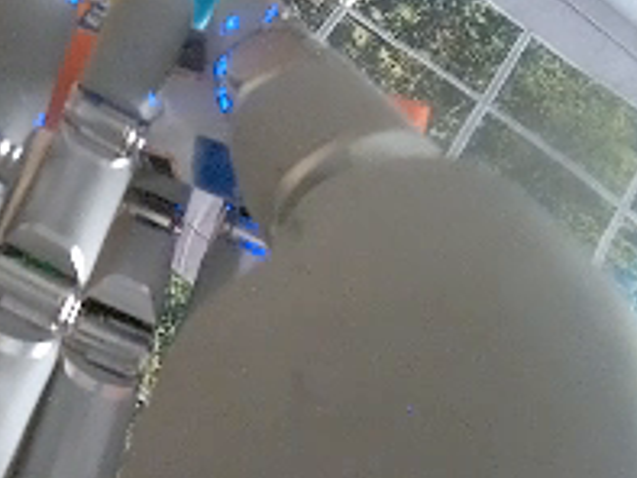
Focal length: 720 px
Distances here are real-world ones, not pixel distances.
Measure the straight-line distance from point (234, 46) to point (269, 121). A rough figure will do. 1 inch
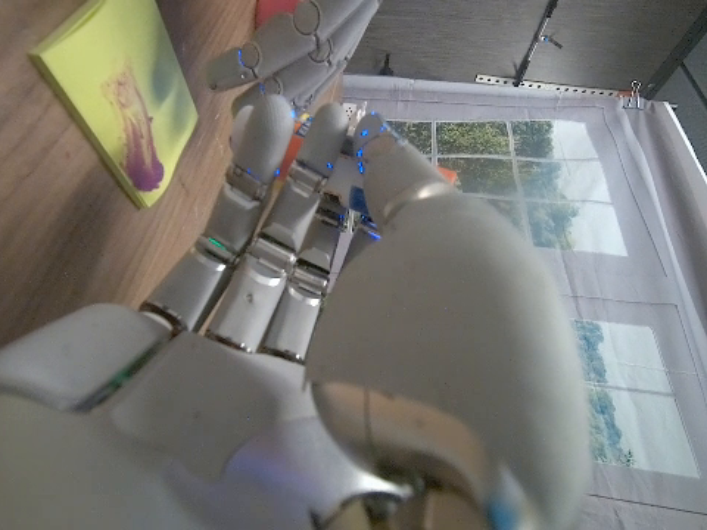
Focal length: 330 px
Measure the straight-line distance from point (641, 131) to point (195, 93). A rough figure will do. 45 inches
